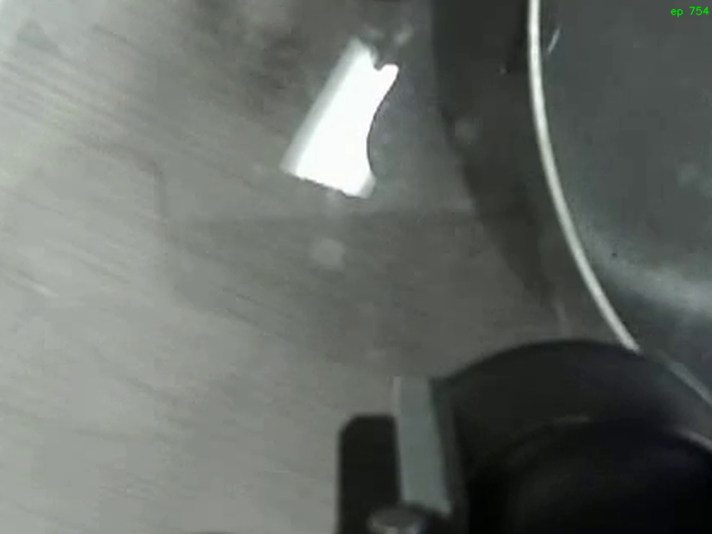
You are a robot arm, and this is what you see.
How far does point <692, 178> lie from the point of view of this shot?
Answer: 21.8 cm
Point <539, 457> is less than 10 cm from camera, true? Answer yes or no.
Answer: no
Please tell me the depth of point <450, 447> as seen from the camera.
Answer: 14.6 cm
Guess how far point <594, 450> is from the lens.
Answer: 15.1 cm
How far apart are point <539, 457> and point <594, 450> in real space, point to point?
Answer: 0.7 cm
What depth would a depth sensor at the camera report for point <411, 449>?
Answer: 14.5 cm
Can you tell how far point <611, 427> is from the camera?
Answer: 15.3 cm
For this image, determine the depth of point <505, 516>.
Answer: 14.8 cm
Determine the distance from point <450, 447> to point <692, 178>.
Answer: 9.3 cm
